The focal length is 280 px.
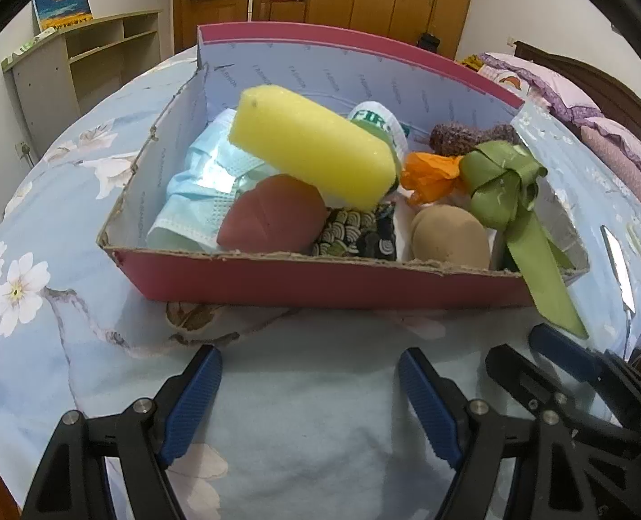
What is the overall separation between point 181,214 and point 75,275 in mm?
81

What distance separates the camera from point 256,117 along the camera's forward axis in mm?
91

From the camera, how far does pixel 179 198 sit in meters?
0.12

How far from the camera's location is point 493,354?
114 millimetres

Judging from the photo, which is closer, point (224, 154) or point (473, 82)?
point (224, 154)

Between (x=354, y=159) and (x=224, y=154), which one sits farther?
(x=224, y=154)

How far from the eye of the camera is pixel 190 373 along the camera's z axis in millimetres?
84

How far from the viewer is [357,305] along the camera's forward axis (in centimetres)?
12.4

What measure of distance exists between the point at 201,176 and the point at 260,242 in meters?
0.06

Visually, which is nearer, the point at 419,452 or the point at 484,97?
the point at 419,452

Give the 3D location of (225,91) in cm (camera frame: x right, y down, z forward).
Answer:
(-7.3, -13.5, 18.0)

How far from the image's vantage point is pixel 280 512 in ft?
0.25

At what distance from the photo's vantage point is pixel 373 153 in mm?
104

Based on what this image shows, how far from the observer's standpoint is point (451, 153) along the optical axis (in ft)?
0.58

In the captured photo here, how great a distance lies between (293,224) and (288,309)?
0.04m

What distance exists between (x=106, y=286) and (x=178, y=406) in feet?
0.29

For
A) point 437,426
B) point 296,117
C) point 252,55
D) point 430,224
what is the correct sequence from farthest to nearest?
point 252,55
point 430,224
point 296,117
point 437,426

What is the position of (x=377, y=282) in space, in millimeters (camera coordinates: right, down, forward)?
(22, 9, 104)

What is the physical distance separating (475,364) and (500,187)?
9.5 centimetres

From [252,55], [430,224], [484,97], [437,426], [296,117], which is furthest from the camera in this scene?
[484,97]

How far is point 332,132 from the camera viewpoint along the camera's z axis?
9.9 cm

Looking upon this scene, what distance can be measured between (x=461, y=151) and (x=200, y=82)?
0.648 feet

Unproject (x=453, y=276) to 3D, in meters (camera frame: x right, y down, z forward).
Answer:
(0.052, 0.006, 0.100)
